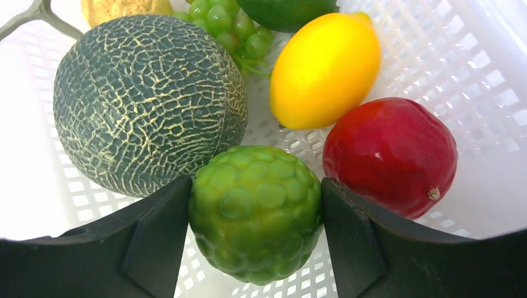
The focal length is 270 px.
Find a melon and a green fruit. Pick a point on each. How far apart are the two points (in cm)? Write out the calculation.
Melon: at (150, 96), depth ≈ 13.0 cm
Green fruit: at (255, 204), depth ≈ 11.8 cm
Offset in the image plane ≈ 7.1 cm
Depth offset = 13.0 - 11.8 = 1.2 cm
Straight-line distance = √(offset in the image plane² + depth offset²) = √(7.1² + 1.2²) = 7.2 cm
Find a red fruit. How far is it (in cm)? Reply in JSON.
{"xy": [412, 170], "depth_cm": 14.0}
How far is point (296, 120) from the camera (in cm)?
18.1
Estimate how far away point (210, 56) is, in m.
0.149
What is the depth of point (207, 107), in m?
0.141
